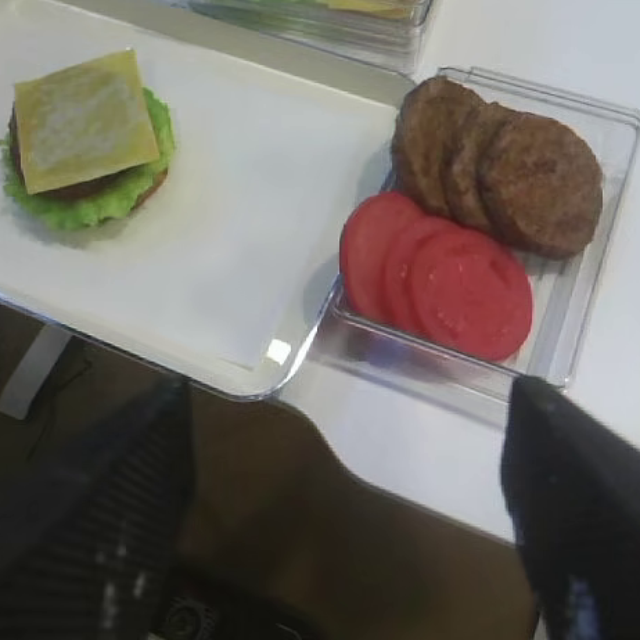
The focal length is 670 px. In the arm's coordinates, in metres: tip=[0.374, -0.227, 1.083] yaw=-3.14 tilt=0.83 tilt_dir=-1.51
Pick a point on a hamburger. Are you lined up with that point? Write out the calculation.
Hamburger: at (86, 141)
Where the gripper would land if it went straight down: (388, 595)
Error right in the picture: about -0.179 m
Error up in the picture: about 0.236 m
Picture right, in the arm's axes = (cos(yaw), sin(yaw)) = (cos(-3.14), sin(-3.14)) = (-1.000, -0.002)
Picture up, in the arm's axes = (-sin(yaw), cos(yaw)) = (0.002, -1.000)
Move = error right * picture right + error up * picture up = -0.179 * (-1.000, -0.002) + 0.236 * (0.002, -1.000) = (0.179, -0.236) m
Target = tip + move = (0.374, -0.227) + (0.179, -0.236) = (0.553, -0.463) m
Distance to move = sqrt(0.179^2 + (-0.236)^2) = 0.296 m
Lined up (within 0.02 m)? 0.296 >= 0.02, so no
